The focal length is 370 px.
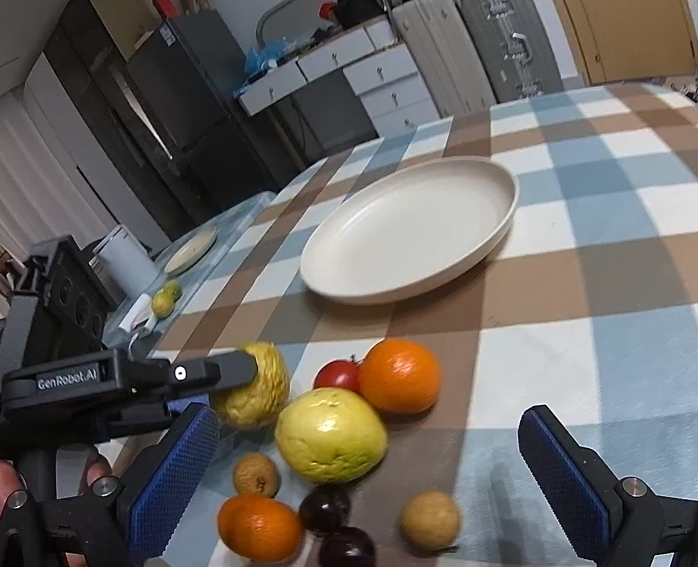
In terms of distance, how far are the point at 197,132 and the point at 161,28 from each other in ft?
2.506

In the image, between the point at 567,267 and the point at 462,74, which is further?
the point at 462,74

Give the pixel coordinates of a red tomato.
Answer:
[338,376]

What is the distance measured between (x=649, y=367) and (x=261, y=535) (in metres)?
0.200

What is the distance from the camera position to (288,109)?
2.223 meters

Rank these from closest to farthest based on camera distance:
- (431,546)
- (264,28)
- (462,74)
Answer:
1. (431,546)
2. (462,74)
3. (264,28)

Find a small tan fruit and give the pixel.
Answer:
(256, 474)

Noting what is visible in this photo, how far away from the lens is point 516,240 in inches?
9.82

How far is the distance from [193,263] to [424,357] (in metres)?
0.915

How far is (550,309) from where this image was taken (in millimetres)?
189

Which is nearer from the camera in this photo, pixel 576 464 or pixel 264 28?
pixel 576 464

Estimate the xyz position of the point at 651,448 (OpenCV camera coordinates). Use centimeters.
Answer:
(12.9, 6.8, 10.3)

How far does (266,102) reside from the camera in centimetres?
182.2

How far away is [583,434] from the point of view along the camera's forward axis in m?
0.128

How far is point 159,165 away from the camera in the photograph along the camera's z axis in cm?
240.1

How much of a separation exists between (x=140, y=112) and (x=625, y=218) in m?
2.825

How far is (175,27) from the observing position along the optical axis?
1583 mm

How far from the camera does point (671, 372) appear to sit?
0.393ft

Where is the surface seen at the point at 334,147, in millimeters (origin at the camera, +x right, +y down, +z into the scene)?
(-107, -928, 2367)
